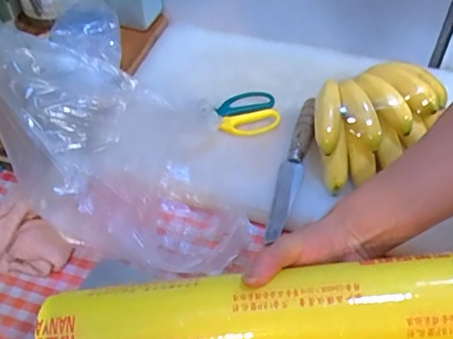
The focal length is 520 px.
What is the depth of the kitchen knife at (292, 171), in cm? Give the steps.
Edge pixels: (311, 98), (270, 243)
Actual span across the view ~ 17.4 cm
Apparent span = sqrt((311 - 270)**2 + (243 - 98)**2) = 151 px
Distance from the camera = focal length * actual span / apparent span = 520 * 17.4 / 151 = 59.9 cm
